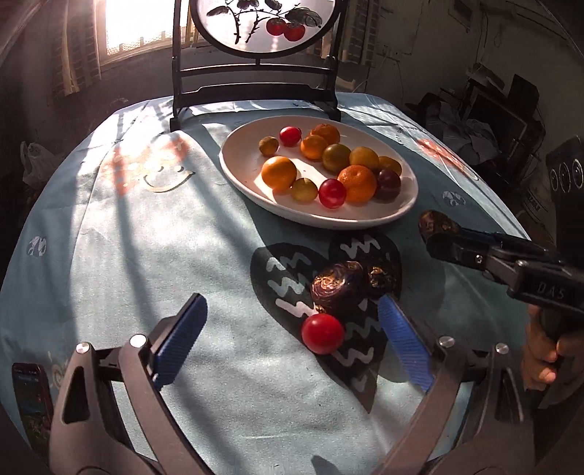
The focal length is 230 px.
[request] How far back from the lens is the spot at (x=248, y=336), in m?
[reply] 0.150 m
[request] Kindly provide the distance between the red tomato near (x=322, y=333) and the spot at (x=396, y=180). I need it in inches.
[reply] 7.5 in
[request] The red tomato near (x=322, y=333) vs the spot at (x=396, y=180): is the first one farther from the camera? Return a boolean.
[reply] False
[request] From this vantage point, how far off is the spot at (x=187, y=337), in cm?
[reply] 8.6 cm
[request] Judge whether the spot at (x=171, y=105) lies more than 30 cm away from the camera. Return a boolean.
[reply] True
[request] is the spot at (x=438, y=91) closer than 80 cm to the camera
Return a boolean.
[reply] False
